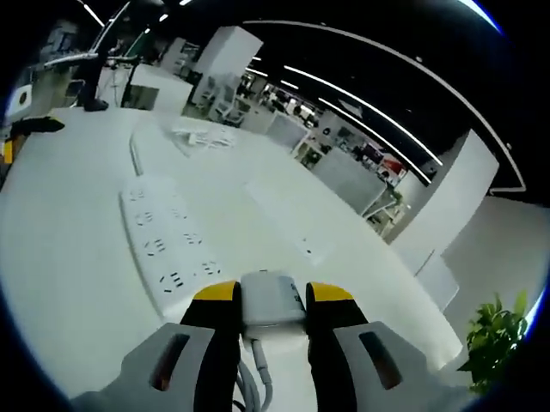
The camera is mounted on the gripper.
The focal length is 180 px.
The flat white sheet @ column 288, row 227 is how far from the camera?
That's 39.8 cm.
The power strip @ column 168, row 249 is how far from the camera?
That's 16.9 cm.
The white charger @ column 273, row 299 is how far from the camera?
That's 9.2 cm.
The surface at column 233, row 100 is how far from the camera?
That's 261.3 cm.
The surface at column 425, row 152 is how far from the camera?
That's 285.5 cm.
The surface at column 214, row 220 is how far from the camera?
That's 29.3 cm.
